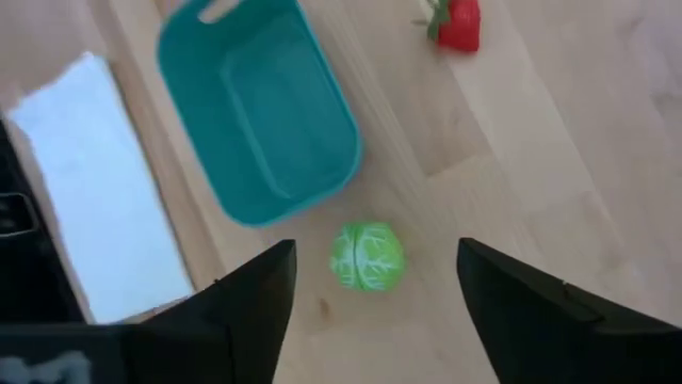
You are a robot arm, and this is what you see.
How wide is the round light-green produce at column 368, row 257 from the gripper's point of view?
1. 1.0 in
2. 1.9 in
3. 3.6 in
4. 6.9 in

2. 1.9 in

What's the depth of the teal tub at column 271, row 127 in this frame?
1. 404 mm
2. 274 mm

2. 274 mm

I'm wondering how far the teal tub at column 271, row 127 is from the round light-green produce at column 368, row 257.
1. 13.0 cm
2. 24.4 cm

1. 13.0 cm

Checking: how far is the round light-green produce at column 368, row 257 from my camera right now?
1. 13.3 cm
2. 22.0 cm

2. 22.0 cm

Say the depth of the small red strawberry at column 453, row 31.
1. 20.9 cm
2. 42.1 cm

1. 20.9 cm

